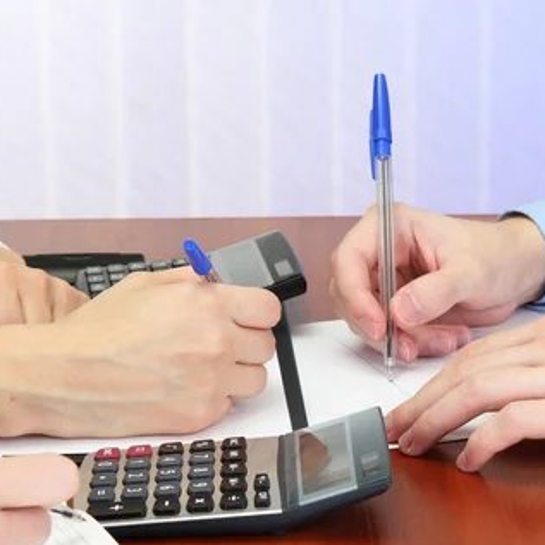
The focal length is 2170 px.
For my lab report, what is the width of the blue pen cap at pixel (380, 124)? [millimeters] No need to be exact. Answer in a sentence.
The blue pen cap at pixel (380, 124) is approximately 10 millimeters in width.

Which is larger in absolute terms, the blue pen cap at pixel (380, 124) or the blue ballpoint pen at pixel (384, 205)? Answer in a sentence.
Between the blue pen cap at pixel (380, 124) and the blue ballpoint pen at pixel (384, 205), the one that would be longer end to end is the blue ballpoint pen.

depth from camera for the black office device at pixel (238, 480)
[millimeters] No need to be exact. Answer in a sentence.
The black office device at pixel (238, 480) has a depth from the camera of 936 millimeters.

